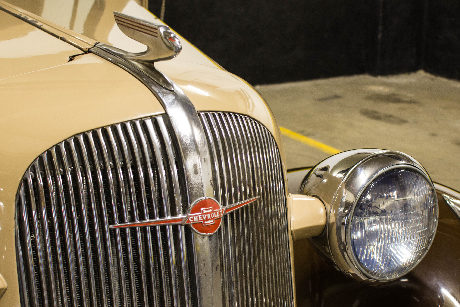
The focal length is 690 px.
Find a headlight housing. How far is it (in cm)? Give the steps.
Pixel: (374, 212)
Edge pixels: (346, 152), (401, 275)
Size in the image = √((401 − 346)² + (275 − 152)²) = 135 px
Physical size ≈ 23.8 cm
Depth = focal length × physical size / size in the image = 690 × 23.8 / 135 = 121.6 cm
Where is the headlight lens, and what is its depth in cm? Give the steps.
Pixel: (393, 223)
Edge pixels: (375, 277), (411, 170)
Size in the image = √((411 − 375)² + (277 − 170)²) = 113 px
Physical size ≈ 19.8 cm
Depth = focal length × physical size / size in the image = 690 × 19.8 / 113 = 120.9 cm
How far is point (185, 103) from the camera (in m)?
1.043
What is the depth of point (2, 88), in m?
1.005
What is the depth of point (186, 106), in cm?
104.0
